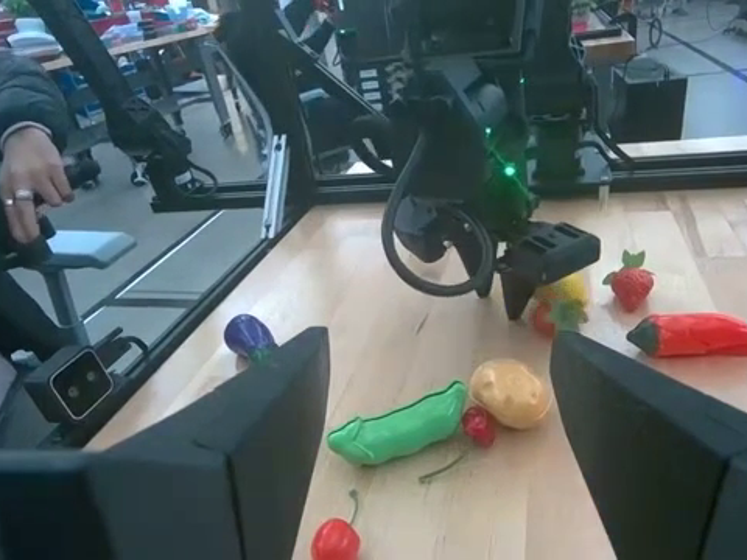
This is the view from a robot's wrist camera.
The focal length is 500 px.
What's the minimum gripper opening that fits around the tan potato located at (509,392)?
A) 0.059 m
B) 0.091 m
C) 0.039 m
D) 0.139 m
C) 0.039 m
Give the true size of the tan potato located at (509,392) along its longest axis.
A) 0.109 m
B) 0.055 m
B) 0.055 m
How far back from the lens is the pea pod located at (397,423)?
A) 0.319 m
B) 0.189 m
A) 0.319 m
